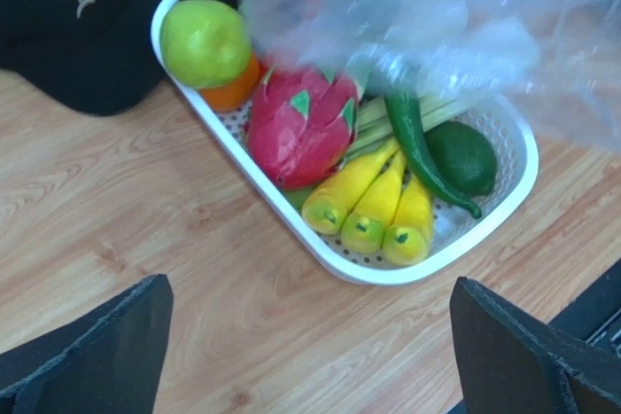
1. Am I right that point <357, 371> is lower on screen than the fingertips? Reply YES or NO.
YES.
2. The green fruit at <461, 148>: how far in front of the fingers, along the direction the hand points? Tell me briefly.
Around 316 mm forward.
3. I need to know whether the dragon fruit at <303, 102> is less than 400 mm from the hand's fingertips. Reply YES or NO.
YES
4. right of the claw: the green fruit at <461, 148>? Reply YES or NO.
YES
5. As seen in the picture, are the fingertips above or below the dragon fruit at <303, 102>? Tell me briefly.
In the picture, the fingertips are below the dragon fruit at <303, 102>.
